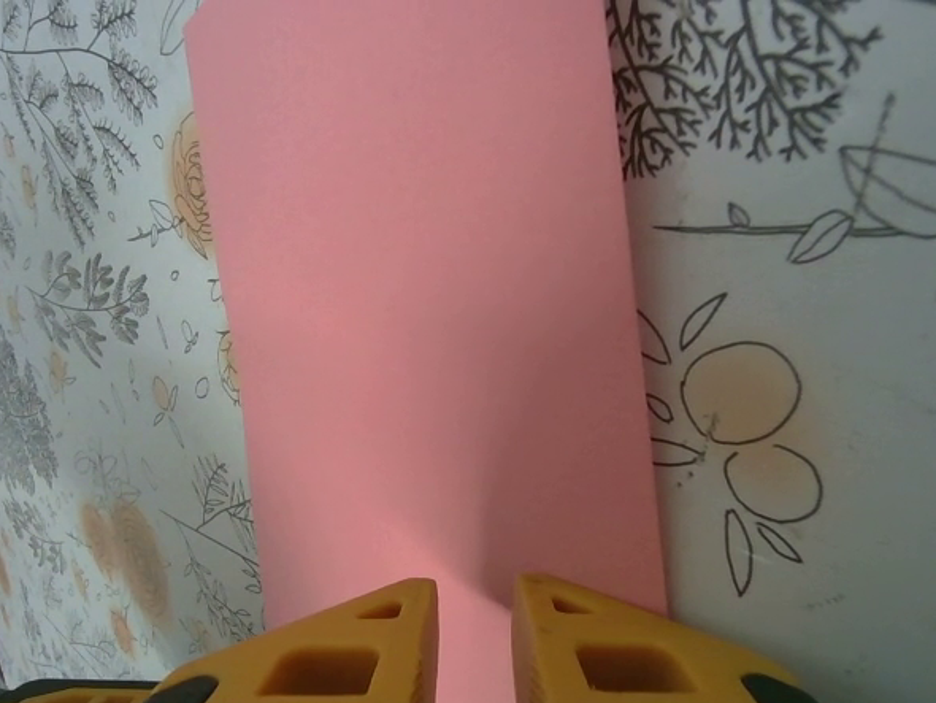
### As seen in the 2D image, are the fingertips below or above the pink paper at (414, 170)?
Below

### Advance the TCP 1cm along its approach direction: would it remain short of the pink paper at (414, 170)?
Yep

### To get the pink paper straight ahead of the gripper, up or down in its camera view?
Up

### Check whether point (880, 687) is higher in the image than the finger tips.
Nope

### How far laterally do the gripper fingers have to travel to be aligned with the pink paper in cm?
0.9cm to the left

